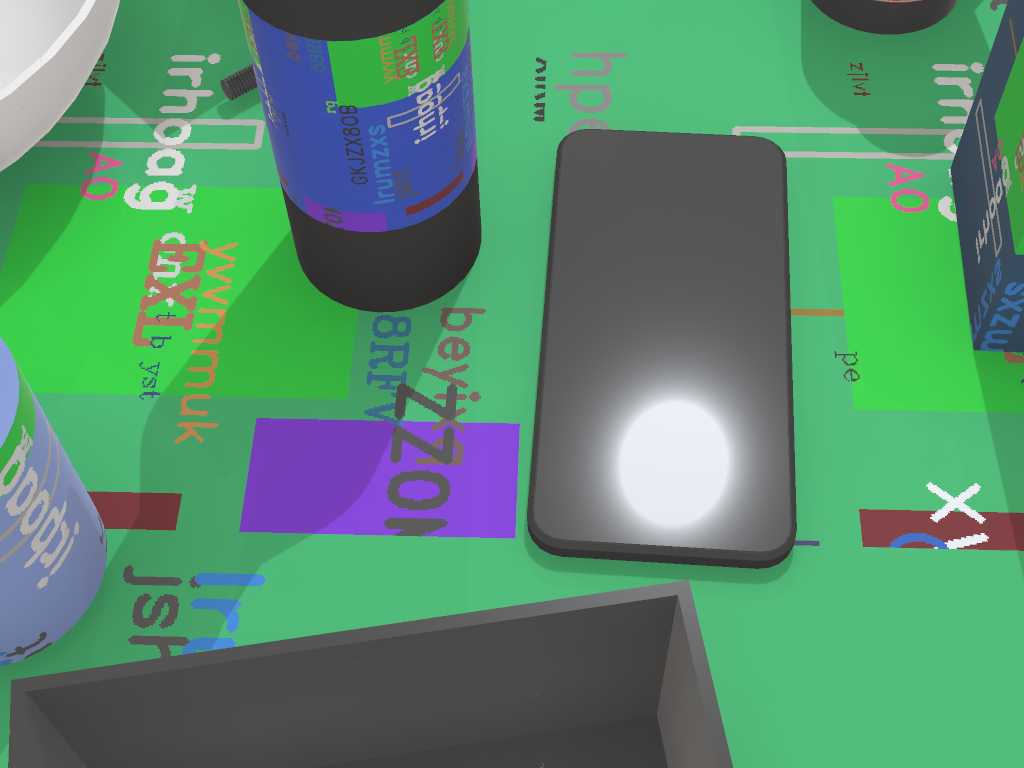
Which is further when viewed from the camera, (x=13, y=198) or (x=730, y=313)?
(x=13, y=198)

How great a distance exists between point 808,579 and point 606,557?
0.056 m

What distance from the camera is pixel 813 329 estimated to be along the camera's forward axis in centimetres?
45.5

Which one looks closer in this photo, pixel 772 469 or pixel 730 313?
pixel 772 469

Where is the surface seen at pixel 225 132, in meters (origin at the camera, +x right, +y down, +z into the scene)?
(-0.098, -0.086, 0.504)

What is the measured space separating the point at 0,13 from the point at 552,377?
0.251m

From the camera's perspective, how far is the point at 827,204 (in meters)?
0.481

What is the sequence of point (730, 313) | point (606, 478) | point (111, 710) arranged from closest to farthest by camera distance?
point (111, 710) → point (606, 478) → point (730, 313)

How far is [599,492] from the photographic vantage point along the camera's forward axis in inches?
16.39

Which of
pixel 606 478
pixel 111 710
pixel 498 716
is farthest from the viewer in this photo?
pixel 606 478

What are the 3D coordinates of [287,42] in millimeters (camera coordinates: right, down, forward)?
(-56, -85, 370)

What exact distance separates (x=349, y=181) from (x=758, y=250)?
0.133 meters

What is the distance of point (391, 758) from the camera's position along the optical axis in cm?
38.1

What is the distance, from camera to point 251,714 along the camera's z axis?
13.56 inches

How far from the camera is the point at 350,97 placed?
382mm

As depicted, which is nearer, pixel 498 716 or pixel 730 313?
pixel 498 716

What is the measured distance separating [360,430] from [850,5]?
0.233 meters

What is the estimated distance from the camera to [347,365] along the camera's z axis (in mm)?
451

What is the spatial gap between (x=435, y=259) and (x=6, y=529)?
155 millimetres

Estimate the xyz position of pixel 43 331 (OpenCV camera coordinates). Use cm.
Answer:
(-14.6, -1.6, 46.0)

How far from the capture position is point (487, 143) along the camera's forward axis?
1.636 ft

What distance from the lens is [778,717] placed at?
388 mm

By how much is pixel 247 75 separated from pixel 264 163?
0.033m
